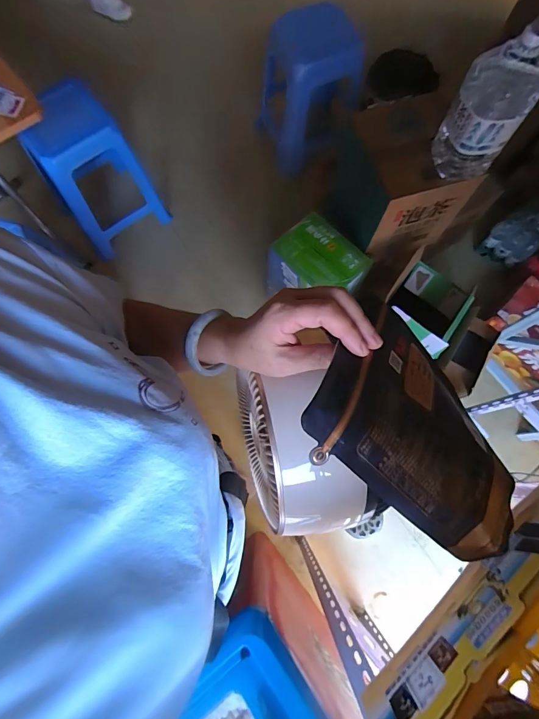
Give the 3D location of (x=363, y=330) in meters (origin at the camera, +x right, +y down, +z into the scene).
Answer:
(0.074, -0.022, 0.282)

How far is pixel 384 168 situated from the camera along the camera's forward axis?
109.3 centimetres

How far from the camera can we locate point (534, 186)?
1.481m

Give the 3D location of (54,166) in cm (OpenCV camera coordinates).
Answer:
(-71.9, -64.8, 123.4)

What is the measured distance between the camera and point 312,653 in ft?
2.409

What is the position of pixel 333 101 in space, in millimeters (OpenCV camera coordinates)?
(252, -1005, 1417)

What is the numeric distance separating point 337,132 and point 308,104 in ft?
0.651

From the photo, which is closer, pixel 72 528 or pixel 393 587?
pixel 72 528

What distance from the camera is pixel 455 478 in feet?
0.936

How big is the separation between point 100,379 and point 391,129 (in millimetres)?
1150

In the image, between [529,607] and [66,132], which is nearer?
[529,607]

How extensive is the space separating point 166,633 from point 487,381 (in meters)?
1.337

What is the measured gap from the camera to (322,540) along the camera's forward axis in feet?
4.241

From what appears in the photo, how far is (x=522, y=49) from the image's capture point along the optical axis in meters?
0.691

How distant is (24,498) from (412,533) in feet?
4.272

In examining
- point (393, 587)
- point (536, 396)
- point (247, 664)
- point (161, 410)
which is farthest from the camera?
point (393, 587)

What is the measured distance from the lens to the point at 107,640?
18.3 centimetres

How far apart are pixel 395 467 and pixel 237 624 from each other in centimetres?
44.4

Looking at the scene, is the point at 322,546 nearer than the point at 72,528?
No

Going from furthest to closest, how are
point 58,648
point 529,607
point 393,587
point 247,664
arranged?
point 393,587
point 247,664
point 529,607
point 58,648

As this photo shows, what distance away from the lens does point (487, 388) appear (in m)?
1.265

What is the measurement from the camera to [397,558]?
1.207 metres

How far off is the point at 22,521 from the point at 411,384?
0.280 meters
